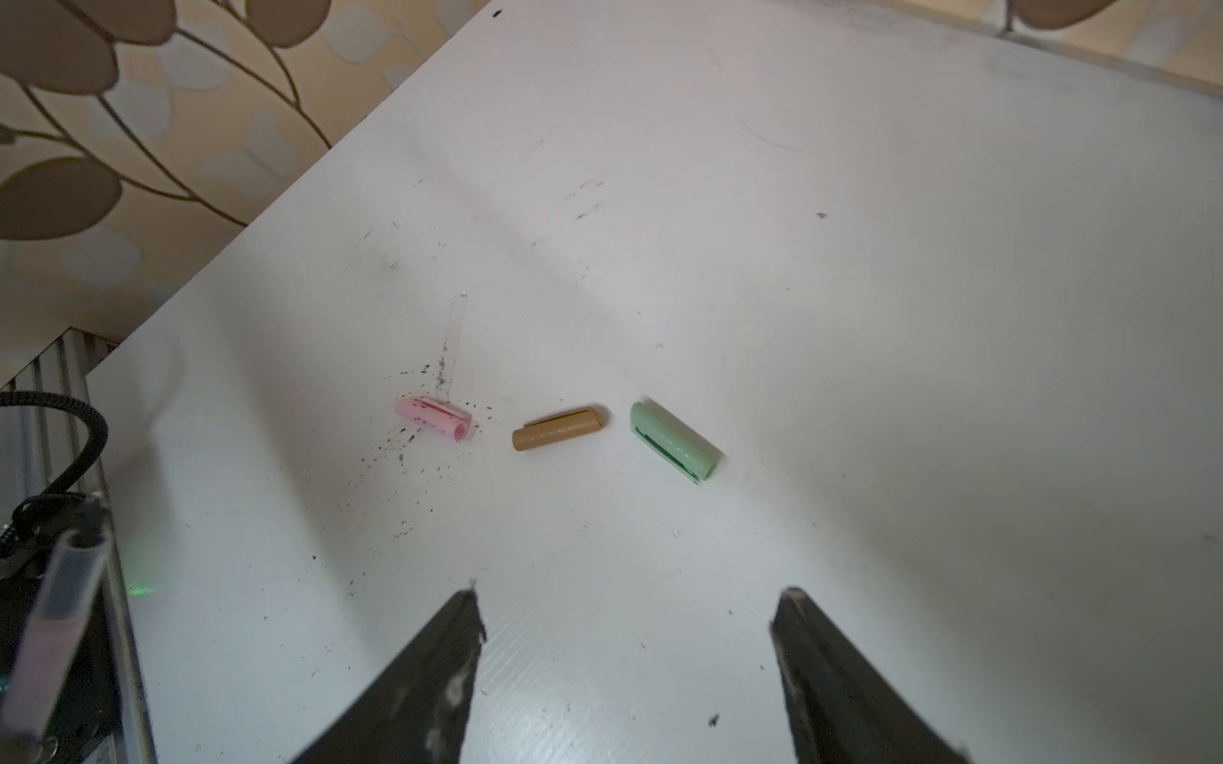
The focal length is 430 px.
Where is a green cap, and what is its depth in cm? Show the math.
Position in the image: (681, 447)
Opposite edges: (632, 407), (712, 471)
Size in the image = sqrt((712 - 632)**2 + (471 - 407)**2) = 102 px
Real size ~ 5.7 cm
Depth = focal length * real size / size in the image = 430 * 5.7 / 102 = 24.0 cm
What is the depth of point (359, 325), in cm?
35.6
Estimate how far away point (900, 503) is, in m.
0.214
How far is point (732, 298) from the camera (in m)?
0.278
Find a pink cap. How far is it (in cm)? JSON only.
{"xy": [435, 415], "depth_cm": 28.9}
